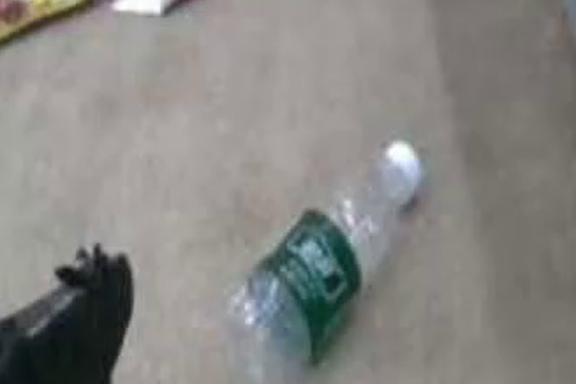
The bottle lies at roughly 0.58 metres from the camera.
The estimated width of the bottle is 0.06 metres.
